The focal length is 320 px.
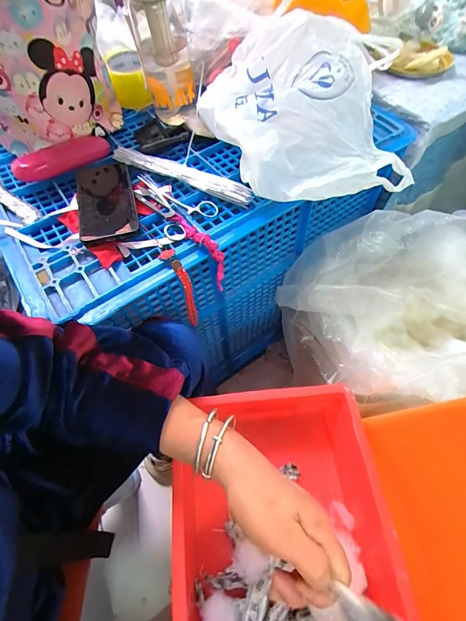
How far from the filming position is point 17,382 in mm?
284

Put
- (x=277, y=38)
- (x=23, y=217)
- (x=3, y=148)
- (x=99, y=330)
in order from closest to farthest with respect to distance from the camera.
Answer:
(x=99, y=330) < (x=277, y=38) < (x=23, y=217) < (x=3, y=148)

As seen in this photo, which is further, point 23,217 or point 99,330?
point 23,217

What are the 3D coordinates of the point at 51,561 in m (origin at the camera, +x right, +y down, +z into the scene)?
(-0.207, 0.286, 0.361)

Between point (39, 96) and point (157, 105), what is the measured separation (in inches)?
7.65

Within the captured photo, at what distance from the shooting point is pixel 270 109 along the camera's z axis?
41.4 centimetres

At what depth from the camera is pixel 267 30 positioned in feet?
1.336

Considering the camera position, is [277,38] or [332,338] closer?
[277,38]

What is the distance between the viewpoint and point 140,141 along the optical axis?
22.19 inches

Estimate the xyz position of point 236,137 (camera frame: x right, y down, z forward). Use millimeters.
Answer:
(4, -219, 400)

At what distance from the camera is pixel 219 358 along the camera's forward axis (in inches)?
29.57

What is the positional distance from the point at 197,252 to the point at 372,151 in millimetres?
278

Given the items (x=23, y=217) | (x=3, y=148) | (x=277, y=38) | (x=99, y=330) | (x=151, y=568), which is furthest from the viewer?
(x=151, y=568)

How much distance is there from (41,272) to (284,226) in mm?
352

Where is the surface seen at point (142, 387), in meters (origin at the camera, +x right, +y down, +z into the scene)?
(-0.088, 0.076, 0.310)

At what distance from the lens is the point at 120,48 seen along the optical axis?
1.898ft

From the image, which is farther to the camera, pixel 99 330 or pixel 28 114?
pixel 28 114

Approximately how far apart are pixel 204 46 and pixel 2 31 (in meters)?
0.283

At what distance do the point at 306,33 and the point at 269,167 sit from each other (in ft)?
0.527

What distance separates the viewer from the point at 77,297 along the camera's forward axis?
39.2 cm

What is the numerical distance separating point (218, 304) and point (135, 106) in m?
0.427

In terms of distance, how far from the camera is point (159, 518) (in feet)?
2.399

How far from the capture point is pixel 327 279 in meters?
0.556
